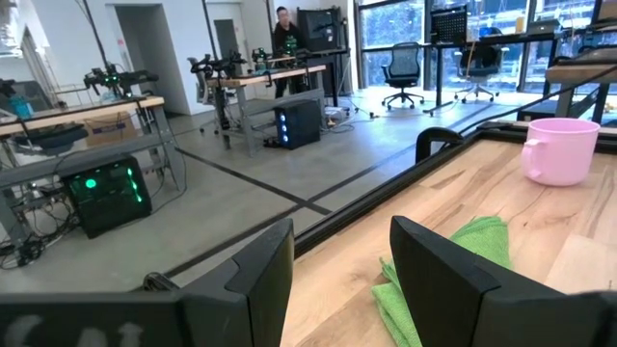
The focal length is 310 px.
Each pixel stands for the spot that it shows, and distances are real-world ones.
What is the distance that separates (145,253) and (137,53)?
179.93 inches

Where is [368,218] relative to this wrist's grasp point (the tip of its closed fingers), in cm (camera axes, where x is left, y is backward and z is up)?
(-7.5, -35.4, -4.3)

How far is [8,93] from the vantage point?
2191 mm

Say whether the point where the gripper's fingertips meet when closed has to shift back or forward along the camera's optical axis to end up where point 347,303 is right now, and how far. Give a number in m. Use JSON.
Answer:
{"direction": "forward", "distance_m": 0.207}

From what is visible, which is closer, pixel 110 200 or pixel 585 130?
pixel 585 130

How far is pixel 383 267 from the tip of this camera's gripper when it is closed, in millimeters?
258

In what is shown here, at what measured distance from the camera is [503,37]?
3.542 metres

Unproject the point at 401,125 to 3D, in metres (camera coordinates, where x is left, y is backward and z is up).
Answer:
(-1.131, -3.921, 0.636)

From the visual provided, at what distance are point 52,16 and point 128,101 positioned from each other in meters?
2.648

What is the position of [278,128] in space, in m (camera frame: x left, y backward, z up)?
(0.366, -3.439, 0.524)

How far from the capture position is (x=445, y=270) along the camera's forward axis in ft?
0.227

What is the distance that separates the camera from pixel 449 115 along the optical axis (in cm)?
397.4

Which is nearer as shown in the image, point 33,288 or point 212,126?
point 33,288

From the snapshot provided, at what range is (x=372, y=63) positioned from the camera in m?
5.445

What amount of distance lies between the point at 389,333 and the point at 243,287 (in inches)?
10.33

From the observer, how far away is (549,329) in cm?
4.3

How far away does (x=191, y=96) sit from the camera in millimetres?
5104

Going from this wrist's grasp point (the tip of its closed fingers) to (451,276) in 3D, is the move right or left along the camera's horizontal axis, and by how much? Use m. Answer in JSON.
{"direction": "right", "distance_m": 0.020}

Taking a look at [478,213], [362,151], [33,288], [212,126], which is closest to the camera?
[478,213]

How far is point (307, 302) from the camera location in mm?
323

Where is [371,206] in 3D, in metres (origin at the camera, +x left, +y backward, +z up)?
(-0.094, -0.491, -0.048)

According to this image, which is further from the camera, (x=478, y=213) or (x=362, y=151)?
(x=362, y=151)

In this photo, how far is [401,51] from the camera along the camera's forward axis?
15.424 ft

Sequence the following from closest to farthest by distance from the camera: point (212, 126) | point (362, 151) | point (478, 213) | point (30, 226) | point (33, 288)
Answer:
point (478, 213), point (33, 288), point (30, 226), point (362, 151), point (212, 126)

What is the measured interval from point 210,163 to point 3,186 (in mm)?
1686

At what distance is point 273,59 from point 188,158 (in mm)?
1489

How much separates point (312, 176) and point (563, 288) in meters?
2.446
